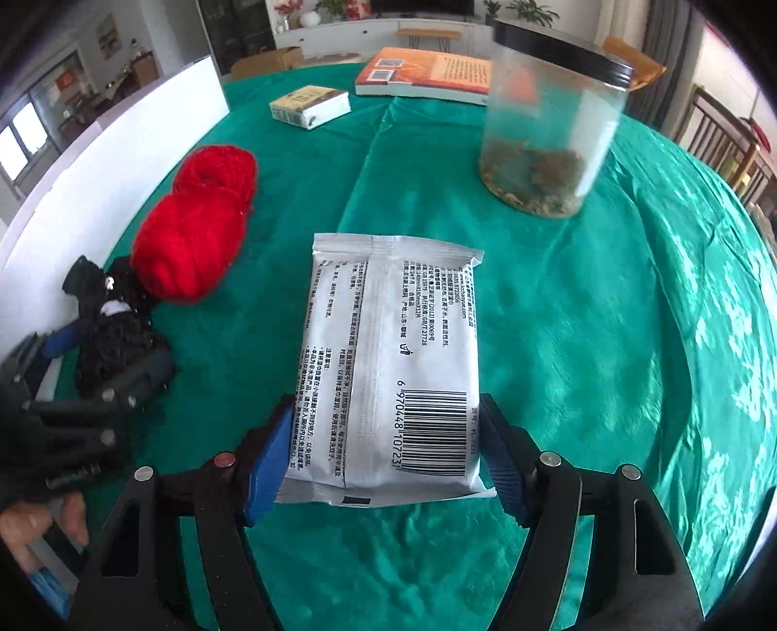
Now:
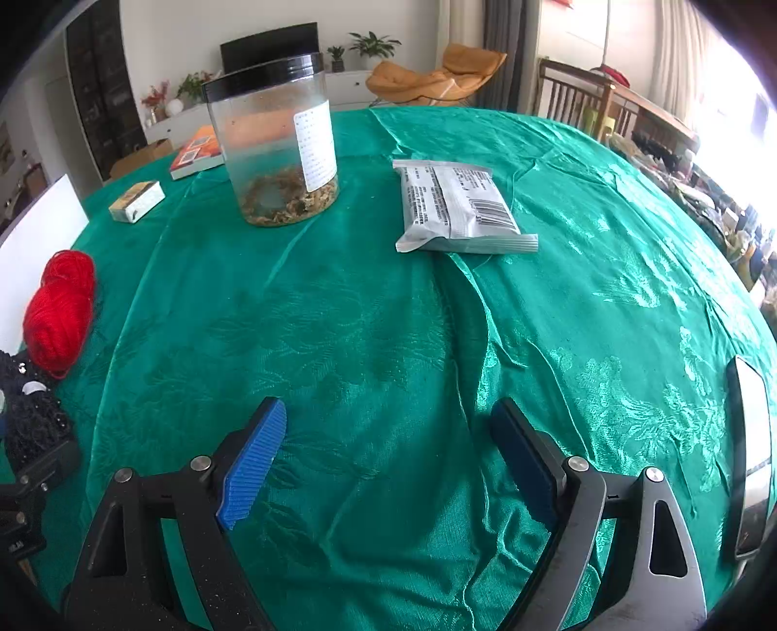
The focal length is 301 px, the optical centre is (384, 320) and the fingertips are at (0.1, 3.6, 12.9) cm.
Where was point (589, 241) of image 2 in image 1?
[740, 342]
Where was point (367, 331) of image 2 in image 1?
[621, 381]
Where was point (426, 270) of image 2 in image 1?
[659, 334]
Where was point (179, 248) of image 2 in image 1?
[398, 187]
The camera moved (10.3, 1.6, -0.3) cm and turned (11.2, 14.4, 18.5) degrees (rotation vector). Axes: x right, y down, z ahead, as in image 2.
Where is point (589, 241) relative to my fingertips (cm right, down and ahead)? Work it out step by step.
Match in image 1: (740, 342)
Lens distortion: too large to triangulate
Estimated depth: about 18.7 cm
Right of the camera: about 15.9 cm
Down from the camera: about -6.1 cm
Offset = (right, down, depth) - fingertips = (15.9, -6.1, 18.7) - (0.1, 3.6, 12.9) = (15.8, -9.7, 5.8) cm
Would closing now pinch that exact spot? no
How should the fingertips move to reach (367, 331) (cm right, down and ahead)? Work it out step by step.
Match in image 1: (621, 381)
Lens distortion: too large to triangulate
Estimated depth: about 14.1 cm
Right of the camera = (x - centre x) * depth / focal length = (367 - 384) * 14.1 / 301 = -0.8 cm
Down from the camera = (y - centre y) * depth / focal length = (331 - 320) * 14.1 / 301 = 0.5 cm
Offset = (right, down, depth) - fingertips = (-0.8, 0.5, 14.1) - (0.1, 3.6, 12.9) = (-0.9, -3.1, 1.2) cm
Would closing now pinch that exact spot? no
